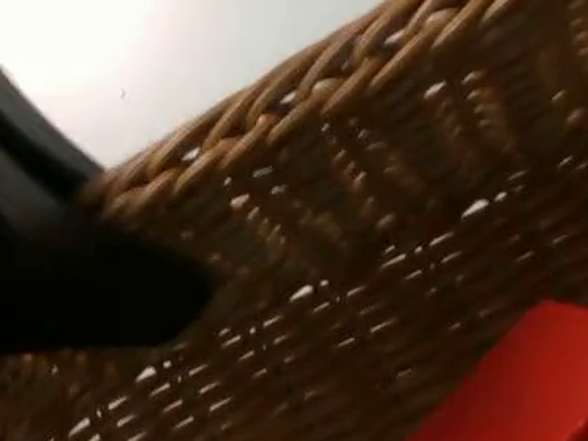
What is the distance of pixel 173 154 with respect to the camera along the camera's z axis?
0.19 metres

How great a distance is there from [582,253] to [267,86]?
0.09 meters

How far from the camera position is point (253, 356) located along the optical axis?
0.797 ft

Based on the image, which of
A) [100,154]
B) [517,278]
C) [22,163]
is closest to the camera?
[22,163]

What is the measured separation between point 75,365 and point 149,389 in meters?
0.02

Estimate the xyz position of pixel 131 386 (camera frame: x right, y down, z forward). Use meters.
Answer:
(-0.044, 0.045, 0.258)

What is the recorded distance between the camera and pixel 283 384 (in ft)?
0.81

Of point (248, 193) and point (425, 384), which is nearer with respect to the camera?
point (248, 193)

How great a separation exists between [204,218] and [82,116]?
16.9 cm

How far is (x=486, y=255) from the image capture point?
9.15 inches

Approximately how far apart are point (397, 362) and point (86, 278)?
0.09 m

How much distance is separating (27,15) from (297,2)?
0.11 m

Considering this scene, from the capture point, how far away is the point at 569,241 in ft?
0.75

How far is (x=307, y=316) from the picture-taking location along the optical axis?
9.21 inches

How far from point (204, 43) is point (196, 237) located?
16.1 cm

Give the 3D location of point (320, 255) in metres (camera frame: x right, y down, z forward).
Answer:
(0.006, 0.008, 0.226)

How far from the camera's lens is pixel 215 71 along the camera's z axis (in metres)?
0.34

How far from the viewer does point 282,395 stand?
0.25m

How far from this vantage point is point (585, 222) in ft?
0.75

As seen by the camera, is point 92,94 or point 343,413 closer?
point 343,413

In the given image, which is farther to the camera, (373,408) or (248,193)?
(373,408)

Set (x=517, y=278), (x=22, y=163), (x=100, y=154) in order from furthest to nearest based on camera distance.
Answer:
(x=100, y=154) → (x=517, y=278) → (x=22, y=163)

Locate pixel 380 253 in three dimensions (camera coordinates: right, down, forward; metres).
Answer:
(0.021, 0.008, 0.238)
